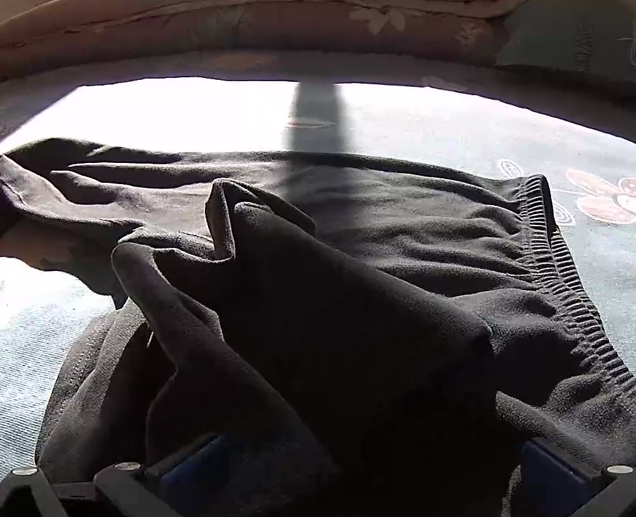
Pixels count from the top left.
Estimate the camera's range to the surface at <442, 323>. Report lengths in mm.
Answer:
Around 193 mm.
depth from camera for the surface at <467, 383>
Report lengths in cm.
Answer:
Around 19.3 cm.
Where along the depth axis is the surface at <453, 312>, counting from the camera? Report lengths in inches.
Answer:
Around 7.8 in.
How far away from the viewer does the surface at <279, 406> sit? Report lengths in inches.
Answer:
Around 7.1 in.
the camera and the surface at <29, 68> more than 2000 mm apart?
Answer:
No.
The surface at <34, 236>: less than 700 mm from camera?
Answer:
Yes.
